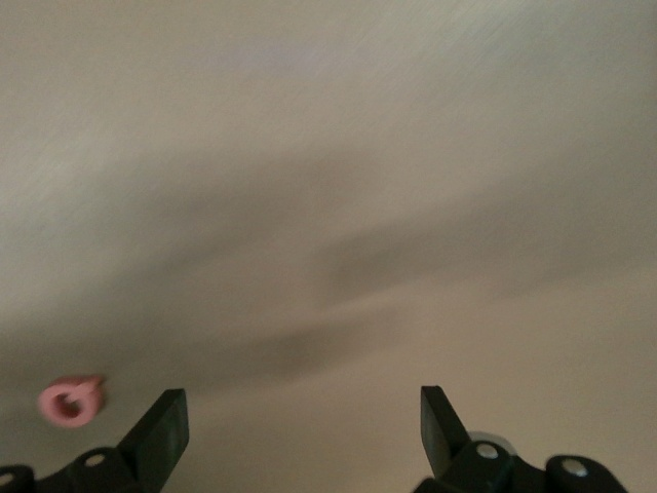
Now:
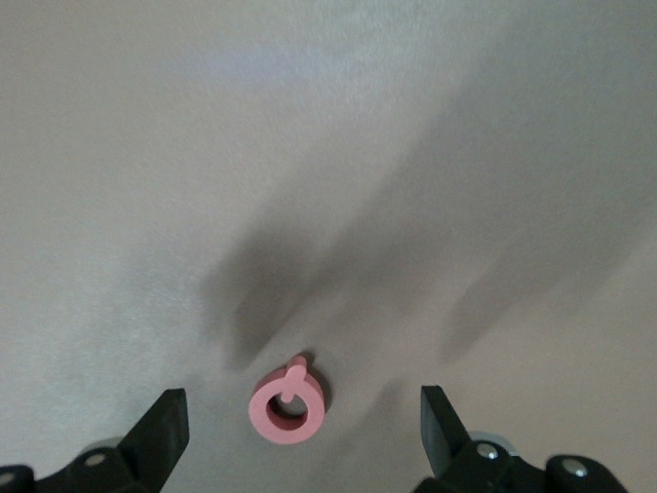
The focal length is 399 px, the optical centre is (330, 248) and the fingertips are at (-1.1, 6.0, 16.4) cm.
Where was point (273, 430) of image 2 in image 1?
[52, 414]
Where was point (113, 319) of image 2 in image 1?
out of view
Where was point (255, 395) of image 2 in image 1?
[48, 388]
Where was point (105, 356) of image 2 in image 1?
out of view
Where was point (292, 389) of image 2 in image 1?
[78, 394]
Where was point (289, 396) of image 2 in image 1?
[74, 398]
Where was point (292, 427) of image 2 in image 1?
[70, 416]
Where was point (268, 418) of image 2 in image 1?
[54, 406]
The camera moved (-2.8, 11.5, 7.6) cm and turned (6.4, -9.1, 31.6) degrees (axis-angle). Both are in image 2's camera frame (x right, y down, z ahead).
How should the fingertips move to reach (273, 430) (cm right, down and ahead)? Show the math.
Match in image 1: (52, 414)
Lens distortion: small
Corrected for the turn = (52, 414) rotated by (-6.4, 9.1, -31.6) degrees = (254, 560)
Shift in y = 560 - 430 = 130 px
Pixels from centre = 560 - 248 = 312 px
Depth = (focal length * move down - pixels from centre * move ahead) / shift = (399 * 11.5 - 312 * 7.6) / 130 = (4588.5 - 2371.2) / 130 = 2217.3 / 130 = 17.1 cm
Right of the camera = (x - centre x) * depth / focal length = (273 - 330) * 17.1 / 399 = -2.4 cm
Down from the camera = (y - centre y) * depth / focal length = (430 - 248) * 17.1 / 399 = 7.8 cm
Offset = (right, down, depth) - fingertips = (-2.4, 7.8, 17.1) - (-1.1, 6.0, 16.4) = (-1.3, 1.8, 0.7) cm
Between the fingers? no
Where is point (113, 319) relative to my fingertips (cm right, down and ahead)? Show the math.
Match in image 1: out of view, so can't triangulate
Depth by eye: about 17.1 cm
Right of the camera = (x - centre x) * depth / focal length = (113 - 330) * 17.1 / 399 = -9.3 cm
Down from the camera = (y - centre y) * depth / focal length = (319 - 248) * 17.1 / 399 = 3.0 cm
Offset = (right, down, depth) - fingertips = (-9.3, 3.0, 17.1) - (-1.1, 6.0, 16.4) = (-8.2, -3.0, 0.7) cm
Between the fingers? no
